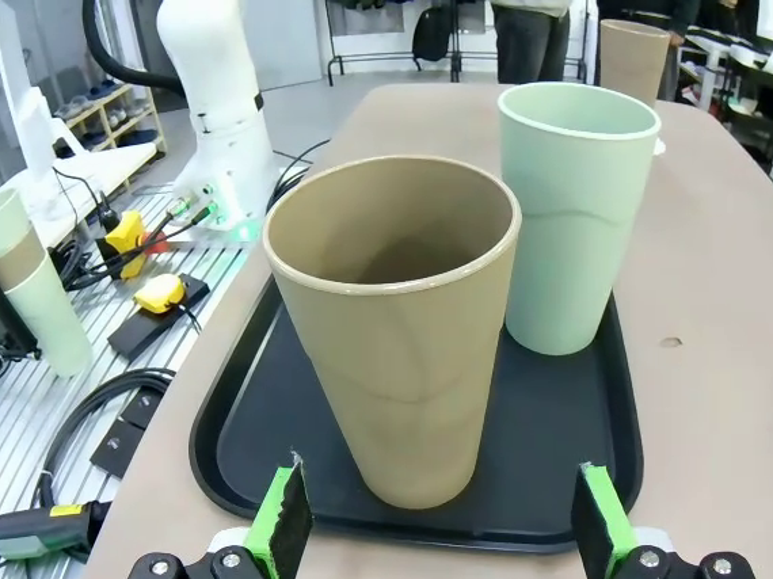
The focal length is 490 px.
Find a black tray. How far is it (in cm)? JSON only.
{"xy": [560, 412], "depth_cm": 28.9}
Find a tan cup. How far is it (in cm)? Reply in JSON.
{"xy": [389, 250], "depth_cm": 21.5}
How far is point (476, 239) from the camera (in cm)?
19.3
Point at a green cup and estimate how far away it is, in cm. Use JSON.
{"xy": [577, 141], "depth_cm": 20.3}
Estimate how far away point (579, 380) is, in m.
0.305
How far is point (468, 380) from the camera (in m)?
0.175
